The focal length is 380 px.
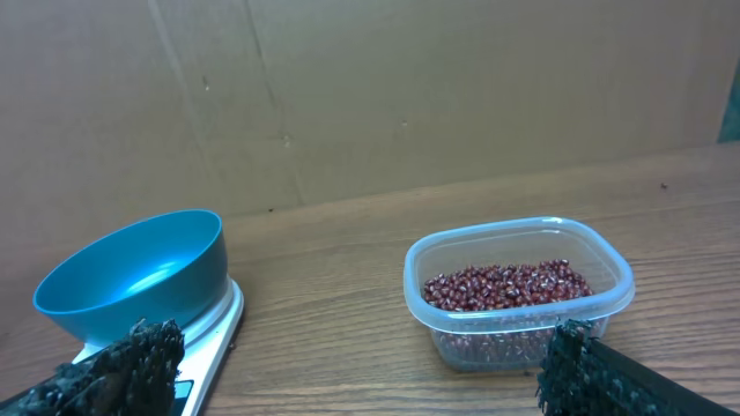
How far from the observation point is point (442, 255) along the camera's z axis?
343 mm

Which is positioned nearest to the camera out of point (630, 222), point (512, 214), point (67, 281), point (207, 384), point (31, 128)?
point (207, 384)

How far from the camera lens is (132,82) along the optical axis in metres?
0.575

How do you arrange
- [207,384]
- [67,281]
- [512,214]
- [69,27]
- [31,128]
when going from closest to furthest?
[207,384] < [67,281] < [512,214] < [69,27] < [31,128]

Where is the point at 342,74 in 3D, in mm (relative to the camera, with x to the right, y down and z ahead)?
(-36, -194, 555)

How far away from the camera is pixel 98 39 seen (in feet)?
1.803

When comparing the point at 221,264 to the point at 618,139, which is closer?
the point at 221,264

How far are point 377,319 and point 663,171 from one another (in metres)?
0.462

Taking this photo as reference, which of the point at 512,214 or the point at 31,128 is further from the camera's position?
the point at 31,128

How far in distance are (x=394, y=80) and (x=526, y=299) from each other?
0.381m

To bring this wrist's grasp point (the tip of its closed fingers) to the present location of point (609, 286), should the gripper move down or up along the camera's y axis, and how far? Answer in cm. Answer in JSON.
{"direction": "down", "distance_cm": 2.3}

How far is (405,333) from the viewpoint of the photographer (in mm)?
345

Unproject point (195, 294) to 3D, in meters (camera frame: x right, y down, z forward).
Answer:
(-0.155, 0.080, 0.338)

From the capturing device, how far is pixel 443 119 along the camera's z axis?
57.6cm

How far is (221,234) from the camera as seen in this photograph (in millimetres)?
370

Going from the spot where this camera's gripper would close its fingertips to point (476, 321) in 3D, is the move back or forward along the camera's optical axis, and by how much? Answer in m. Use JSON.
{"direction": "forward", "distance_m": 0.152}

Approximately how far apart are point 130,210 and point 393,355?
58.7 cm

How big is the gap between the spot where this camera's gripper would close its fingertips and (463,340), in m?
0.192

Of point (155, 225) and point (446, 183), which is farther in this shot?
point (446, 183)

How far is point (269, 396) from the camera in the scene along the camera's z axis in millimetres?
309

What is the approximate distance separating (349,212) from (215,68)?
29.6 centimetres

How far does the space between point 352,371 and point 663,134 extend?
0.586 metres

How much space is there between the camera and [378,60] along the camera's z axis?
0.544m

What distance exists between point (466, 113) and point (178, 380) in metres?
0.495

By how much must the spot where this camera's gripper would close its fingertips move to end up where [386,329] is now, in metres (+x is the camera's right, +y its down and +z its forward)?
(0.019, 0.082, 0.258)

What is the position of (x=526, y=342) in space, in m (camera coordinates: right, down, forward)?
(0.110, 0.094, 0.258)

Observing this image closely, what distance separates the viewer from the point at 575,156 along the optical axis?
59.2 centimetres
